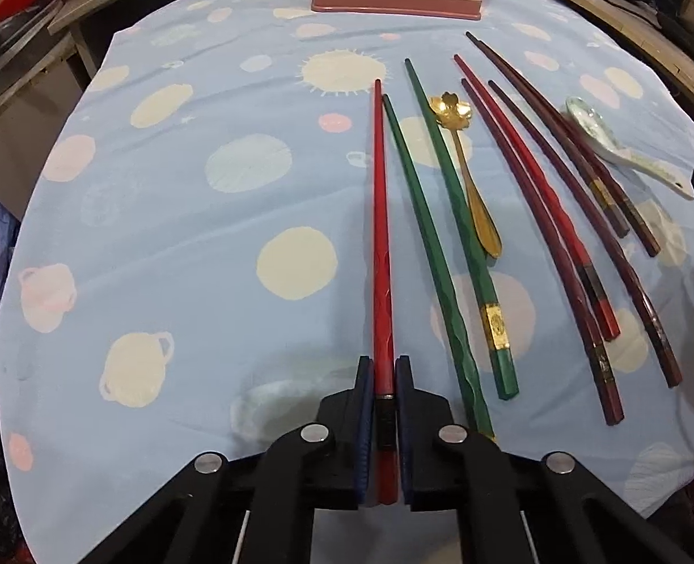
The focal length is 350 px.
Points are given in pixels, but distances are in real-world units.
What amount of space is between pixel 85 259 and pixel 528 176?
25.7 cm

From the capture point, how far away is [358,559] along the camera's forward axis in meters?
0.099

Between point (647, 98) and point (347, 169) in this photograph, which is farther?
point (647, 98)

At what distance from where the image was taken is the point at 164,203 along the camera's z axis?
169mm

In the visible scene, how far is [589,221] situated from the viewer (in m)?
0.162

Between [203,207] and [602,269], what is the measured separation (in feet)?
0.696

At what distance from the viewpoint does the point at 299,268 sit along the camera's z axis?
0.496 feet

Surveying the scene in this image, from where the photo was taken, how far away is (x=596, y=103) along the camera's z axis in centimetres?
21.9

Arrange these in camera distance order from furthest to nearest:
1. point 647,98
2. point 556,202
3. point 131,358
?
1. point 647,98
2. point 556,202
3. point 131,358

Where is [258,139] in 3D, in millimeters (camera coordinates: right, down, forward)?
(-53, -82, 187)

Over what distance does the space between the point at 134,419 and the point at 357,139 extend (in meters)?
0.182

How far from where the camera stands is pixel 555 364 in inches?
5.09

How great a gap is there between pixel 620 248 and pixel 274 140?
8.11 inches

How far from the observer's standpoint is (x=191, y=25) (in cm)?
28.0

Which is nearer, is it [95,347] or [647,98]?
[95,347]

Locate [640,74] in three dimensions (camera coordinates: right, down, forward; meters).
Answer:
(0.374, -0.274, 0.270)

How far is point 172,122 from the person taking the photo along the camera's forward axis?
200 mm

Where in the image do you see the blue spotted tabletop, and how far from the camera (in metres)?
(168,259), 0.154 metres
